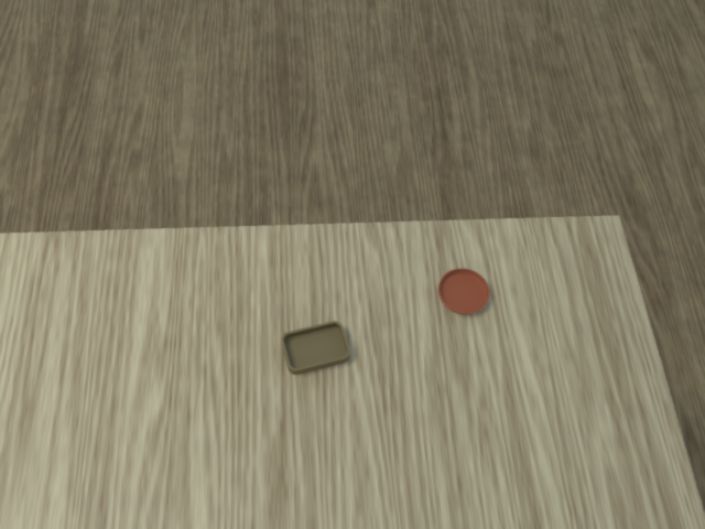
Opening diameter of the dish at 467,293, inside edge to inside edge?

~5.3 cm

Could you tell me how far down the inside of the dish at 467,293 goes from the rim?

~0.6 cm

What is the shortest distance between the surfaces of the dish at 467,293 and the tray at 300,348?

~11.1 cm

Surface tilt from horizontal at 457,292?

~0 deg

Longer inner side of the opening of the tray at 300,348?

~6.0 cm

